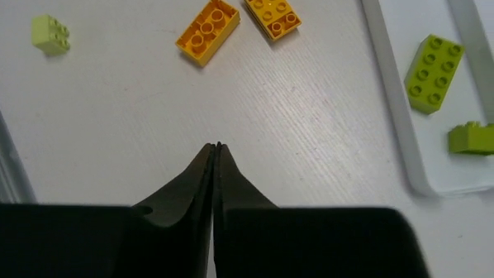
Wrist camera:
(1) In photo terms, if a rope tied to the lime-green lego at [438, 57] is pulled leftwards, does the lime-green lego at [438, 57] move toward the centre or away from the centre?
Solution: Toward the centre.
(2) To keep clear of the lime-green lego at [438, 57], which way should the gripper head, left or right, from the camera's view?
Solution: Left.
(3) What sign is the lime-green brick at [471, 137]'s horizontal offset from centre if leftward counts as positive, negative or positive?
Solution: Negative.
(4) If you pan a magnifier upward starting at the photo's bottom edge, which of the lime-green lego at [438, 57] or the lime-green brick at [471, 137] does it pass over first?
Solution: The lime-green brick.
